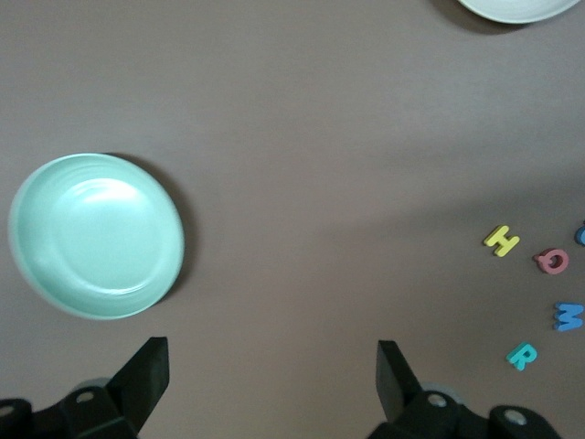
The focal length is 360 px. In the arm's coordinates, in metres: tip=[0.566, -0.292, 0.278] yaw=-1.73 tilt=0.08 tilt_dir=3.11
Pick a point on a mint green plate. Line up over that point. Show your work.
Mint green plate: at (96, 230)
Spot straight below the gripper: (284, 235)
Error right in the picture ≈ -0.232 m
Error up in the picture ≈ 0.010 m
Picture right, in the arm's axes = (cos(yaw), sin(yaw)) = (cos(-1.73), sin(-1.73)) = (-0.159, -0.987)
Picture up, in the arm's axes = (-sin(yaw), cos(yaw)) = (0.987, -0.159)
Move = error right × picture right + error up × picture up = -0.232 × (-0.159, -0.987) + 0.010 × (0.987, -0.159) = (0.047, 0.227) m
Target = tip + move = (0.566, -0.292) + (0.047, 0.227) = (0.613, -0.065) m
Distance to move = √(0.047² + 0.227²) = 0.232 m
Lined up before the move (within 0.02 m)? 0.232 ≥ 0.02, so no
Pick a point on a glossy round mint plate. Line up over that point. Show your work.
Glossy round mint plate: at (521, 16)
Spot straight below the gripper: (284, 235)
Error right in the picture ≈ 0.264 m
Error up in the picture ≈ 0.242 m
Picture right, in the arm's axes = (cos(yaw), sin(yaw)) = (cos(-1.73), sin(-1.73)) = (-0.159, -0.987)
Picture up, in the arm's axes = (-sin(yaw), cos(yaw)) = (0.987, -0.159)
Move = error right × picture right + error up × picture up = 0.264 × (-0.159, -0.987) + 0.242 × (0.987, -0.159) = (0.197, -0.299) m
Target = tip + move = (0.566, -0.292) + (0.197, -0.299) = (0.763, -0.591) m
Distance to move = √(0.197² + (-0.299)²) = 0.358 m
Lined up before the move (within 0.02 m)? 0.358 ≥ 0.02, so no
